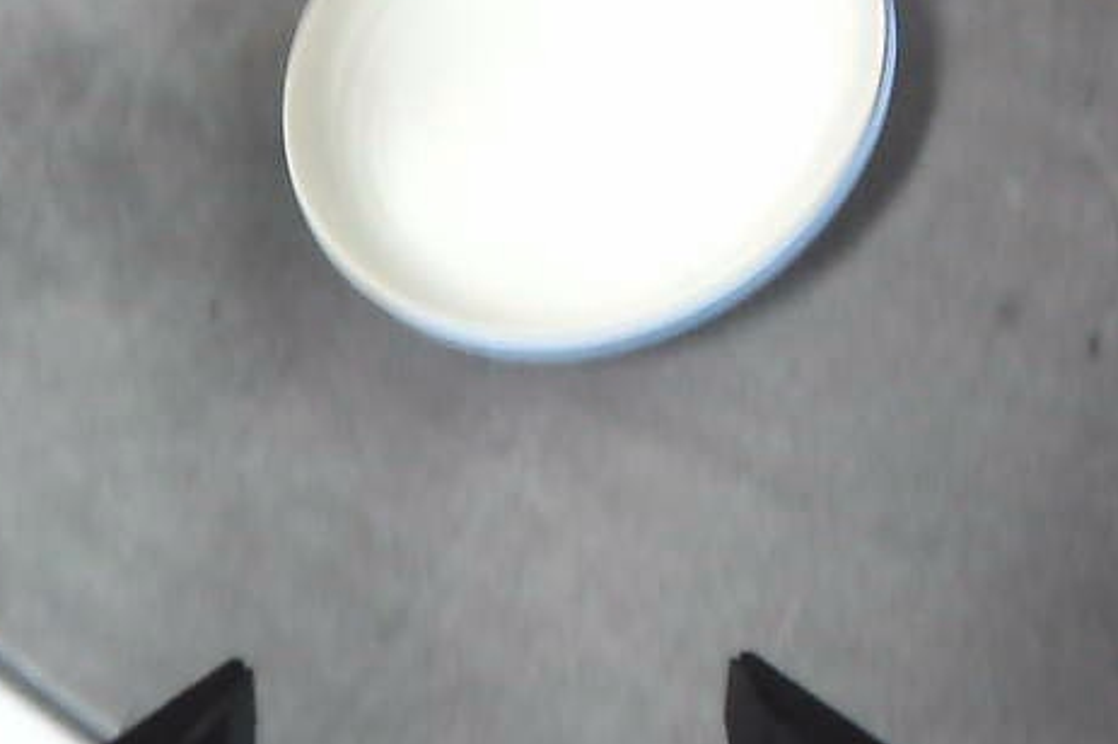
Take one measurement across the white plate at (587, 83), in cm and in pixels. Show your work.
Actual span ≈ 20.6 cm
Opposite edges: (283, 108), (887, 108)
Span in the image = 887 − 283 = 604 px
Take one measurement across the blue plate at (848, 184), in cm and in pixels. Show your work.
Actual span ≈ 20.6 cm
Opposite edges: (283, 108), (887, 108)
Span in the image = 887 − 283 = 604 px
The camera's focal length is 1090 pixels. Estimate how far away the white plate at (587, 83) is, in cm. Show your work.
Depth = focal length × actual span ÷ span in the image = 1090 × 20.6 ÷ 604 = 37.2 cm
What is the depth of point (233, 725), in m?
0.113
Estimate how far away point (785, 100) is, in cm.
35.4
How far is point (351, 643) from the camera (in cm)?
36.1
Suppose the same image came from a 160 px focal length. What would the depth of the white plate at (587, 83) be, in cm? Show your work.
Depth = focal length × actual span ÷ span in the image = 160 × 20.6 ÷ 604 = 5.5 cm
